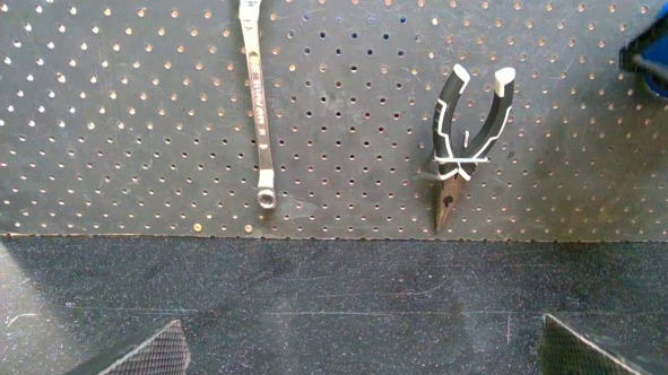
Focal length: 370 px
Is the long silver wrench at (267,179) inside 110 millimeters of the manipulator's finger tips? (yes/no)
no
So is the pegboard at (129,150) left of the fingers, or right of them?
left
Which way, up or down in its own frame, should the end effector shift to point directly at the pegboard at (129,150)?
down
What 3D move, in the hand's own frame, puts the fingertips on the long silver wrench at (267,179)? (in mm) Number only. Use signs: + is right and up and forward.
-95, -55, 233
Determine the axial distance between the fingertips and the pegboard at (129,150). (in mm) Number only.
238
